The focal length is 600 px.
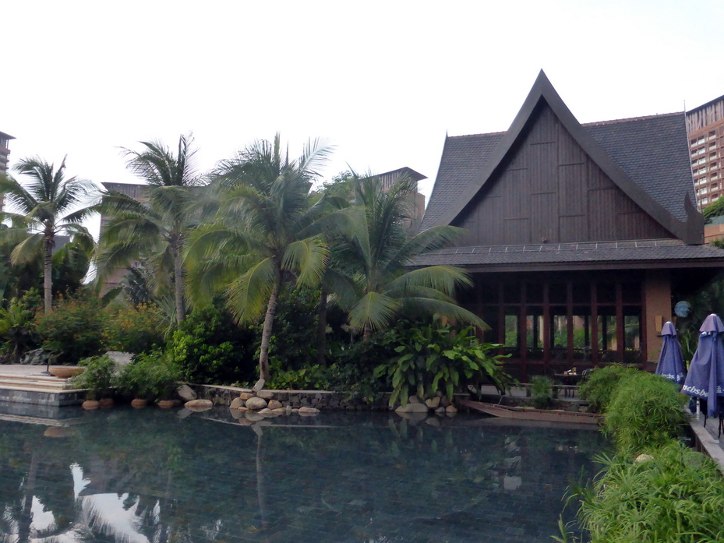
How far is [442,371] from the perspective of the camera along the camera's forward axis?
492 inches

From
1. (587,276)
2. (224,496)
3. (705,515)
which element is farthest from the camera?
(587,276)

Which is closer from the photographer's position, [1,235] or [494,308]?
[494,308]

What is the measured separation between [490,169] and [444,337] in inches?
196

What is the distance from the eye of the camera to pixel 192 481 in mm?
6829

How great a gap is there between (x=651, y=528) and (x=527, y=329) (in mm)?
13309

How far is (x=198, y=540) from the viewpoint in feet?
16.0

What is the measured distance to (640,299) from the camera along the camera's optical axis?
44.9 ft

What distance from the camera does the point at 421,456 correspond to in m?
8.26

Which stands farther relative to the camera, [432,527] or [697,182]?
[697,182]

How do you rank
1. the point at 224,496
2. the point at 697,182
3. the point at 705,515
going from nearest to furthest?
the point at 705,515 < the point at 224,496 < the point at 697,182

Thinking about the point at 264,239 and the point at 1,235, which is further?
the point at 1,235

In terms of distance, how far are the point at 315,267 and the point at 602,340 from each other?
12.3 m

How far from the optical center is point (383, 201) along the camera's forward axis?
42.9 feet

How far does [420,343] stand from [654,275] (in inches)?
216

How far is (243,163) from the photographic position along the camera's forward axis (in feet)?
41.6

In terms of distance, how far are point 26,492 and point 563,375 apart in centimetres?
1050

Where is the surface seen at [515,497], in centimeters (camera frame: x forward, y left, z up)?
(619, -160, -235)

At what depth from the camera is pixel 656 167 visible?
1571 centimetres

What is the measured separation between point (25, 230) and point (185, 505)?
1691cm

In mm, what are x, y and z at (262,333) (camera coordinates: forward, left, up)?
(14349, 2383, -1492)

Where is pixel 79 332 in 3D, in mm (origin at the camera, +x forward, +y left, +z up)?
(17318, 8123, -1748)

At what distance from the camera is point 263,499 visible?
6.09 metres
